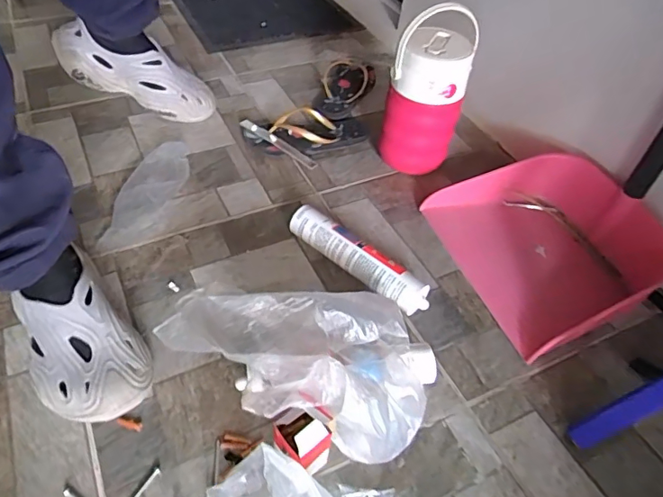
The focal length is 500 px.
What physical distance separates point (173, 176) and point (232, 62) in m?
0.42

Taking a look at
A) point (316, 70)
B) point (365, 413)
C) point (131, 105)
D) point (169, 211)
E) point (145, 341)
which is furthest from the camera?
point (316, 70)

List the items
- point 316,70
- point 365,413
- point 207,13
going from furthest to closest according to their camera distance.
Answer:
point 207,13 > point 316,70 > point 365,413

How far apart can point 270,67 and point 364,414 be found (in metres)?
0.88

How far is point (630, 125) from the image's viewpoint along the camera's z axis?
2.429 ft

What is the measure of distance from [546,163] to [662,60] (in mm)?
246

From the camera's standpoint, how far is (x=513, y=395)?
0.63 metres

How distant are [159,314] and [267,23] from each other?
876mm

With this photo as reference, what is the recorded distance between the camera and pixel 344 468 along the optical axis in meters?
0.56

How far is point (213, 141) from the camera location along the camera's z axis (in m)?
0.95

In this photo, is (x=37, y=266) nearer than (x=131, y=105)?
Yes

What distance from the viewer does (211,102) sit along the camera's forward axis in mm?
953

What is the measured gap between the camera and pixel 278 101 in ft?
3.40

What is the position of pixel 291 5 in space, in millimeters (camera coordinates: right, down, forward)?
(-109, -652, 1352)

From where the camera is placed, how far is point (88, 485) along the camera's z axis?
1.670 ft

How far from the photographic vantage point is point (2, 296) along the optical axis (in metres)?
0.65

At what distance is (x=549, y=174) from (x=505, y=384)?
0.42 meters

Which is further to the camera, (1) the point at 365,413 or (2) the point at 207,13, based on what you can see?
(2) the point at 207,13

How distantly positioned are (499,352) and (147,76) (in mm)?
724

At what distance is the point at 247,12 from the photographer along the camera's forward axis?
51.36 inches

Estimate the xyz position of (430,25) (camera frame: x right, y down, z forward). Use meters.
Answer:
(0.155, -0.353, 0.806)

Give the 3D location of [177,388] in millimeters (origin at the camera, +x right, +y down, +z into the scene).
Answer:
(-181, 165, 588)

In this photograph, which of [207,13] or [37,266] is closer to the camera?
[37,266]
